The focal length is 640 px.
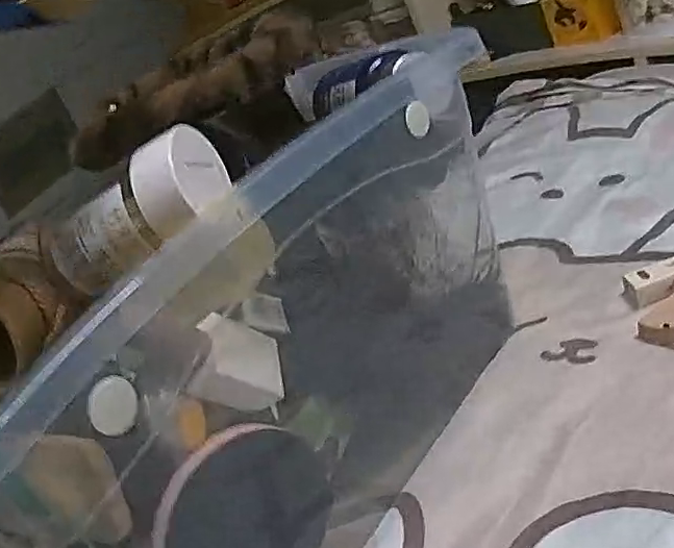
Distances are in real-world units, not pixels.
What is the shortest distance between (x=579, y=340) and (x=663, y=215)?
0.507 ft

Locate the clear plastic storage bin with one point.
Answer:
[210, 255]

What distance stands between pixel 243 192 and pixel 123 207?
0.051 meters

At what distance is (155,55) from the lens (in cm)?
232.0

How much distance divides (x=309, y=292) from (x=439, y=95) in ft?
0.439

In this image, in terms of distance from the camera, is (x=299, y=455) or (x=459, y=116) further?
(x=459, y=116)

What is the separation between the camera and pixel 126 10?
2.226 metres

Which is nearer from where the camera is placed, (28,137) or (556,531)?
(556,531)

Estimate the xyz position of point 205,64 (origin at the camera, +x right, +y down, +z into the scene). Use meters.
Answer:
(-0.095, -0.151, 0.432)

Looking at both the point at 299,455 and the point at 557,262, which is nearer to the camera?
the point at 299,455

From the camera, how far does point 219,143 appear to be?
12.42 inches

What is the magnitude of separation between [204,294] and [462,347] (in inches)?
7.55

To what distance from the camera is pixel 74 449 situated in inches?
8.17

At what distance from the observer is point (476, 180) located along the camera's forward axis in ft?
1.274

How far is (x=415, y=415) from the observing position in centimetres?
35.3

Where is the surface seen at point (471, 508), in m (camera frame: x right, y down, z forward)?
(0.067, 0.118, 0.304)

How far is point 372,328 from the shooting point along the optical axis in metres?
0.327

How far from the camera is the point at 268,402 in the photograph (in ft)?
0.906
